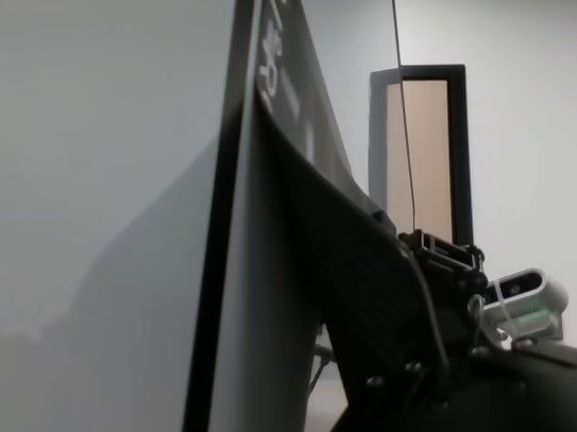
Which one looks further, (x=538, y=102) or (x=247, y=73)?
(x=538, y=102)

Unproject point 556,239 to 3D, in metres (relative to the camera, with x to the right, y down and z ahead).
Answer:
(0.783, 0.068, 1.894)

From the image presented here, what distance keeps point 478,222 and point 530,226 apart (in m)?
0.147

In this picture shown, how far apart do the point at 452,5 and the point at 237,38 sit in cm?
224.0

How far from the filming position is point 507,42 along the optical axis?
2.145m

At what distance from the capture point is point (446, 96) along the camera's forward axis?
2.077m

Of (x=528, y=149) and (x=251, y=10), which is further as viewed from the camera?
(x=528, y=149)

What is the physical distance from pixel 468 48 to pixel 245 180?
2.139 metres

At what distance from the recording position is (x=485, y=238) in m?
1.931

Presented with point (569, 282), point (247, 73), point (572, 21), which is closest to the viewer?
point (247, 73)

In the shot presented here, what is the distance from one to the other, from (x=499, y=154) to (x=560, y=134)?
0.190 m

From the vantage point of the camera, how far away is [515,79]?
6.865ft

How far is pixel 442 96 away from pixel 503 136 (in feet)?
0.751

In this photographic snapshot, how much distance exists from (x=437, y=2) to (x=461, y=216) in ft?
2.660

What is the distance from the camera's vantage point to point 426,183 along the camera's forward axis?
1969mm

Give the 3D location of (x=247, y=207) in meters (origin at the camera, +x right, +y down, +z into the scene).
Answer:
(-0.012, -0.002, 0.187)

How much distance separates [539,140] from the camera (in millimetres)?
2006

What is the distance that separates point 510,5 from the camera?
7.209 feet

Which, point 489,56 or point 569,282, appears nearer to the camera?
point 569,282

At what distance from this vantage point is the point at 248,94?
0.603 feet

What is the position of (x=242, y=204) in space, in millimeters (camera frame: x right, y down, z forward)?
(-13, -3, 183)

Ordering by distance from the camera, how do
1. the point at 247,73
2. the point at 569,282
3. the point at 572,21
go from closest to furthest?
the point at 247,73 → the point at 569,282 → the point at 572,21

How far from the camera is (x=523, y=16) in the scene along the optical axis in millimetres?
2174
